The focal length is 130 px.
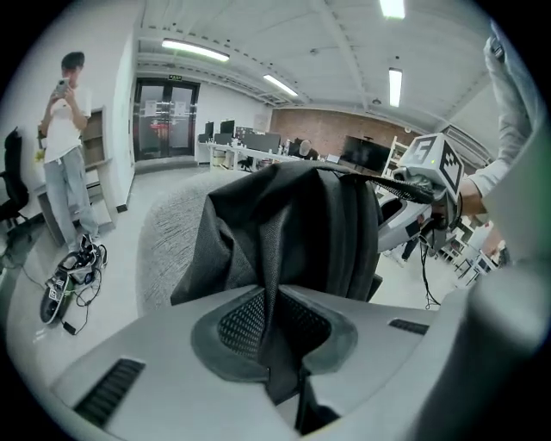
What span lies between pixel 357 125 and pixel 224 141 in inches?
145.47

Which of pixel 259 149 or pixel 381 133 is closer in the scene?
pixel 259 149

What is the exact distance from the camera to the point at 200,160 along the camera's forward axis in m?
3.717

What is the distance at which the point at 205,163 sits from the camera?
3879 mm

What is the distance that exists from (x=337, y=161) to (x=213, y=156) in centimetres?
343.4

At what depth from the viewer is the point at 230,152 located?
2.686 meters

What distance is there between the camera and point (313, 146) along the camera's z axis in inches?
154.47

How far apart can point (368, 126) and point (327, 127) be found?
1266 mm

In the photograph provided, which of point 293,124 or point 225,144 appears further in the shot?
point 293,124

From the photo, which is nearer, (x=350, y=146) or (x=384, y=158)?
(x=384, y=158)

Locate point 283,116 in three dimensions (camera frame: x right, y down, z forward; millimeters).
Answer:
(414, -3970, 4180)

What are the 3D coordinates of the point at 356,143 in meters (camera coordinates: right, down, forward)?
(2.259, -2.074, 2.833)

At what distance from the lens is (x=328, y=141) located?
3.578 metres

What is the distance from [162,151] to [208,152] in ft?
4.779

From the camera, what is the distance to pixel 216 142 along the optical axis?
8.465 ft

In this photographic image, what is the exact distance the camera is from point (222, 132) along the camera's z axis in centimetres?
246.0

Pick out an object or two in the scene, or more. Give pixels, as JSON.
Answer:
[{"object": "bag", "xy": [293, 232]}, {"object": "standing person", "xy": [64, 172]}]

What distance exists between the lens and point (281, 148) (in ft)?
5.637
